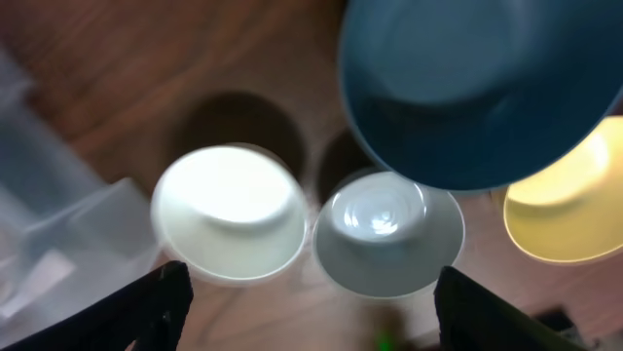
The z-distance from the camera to the point at 571,59 is 21 cm.
Measured from the camera, the point at 164,206 is 25 cm away.
Along the optical axis, the point at 408,307 is offset behind the point at 225,189 by 5 cm.
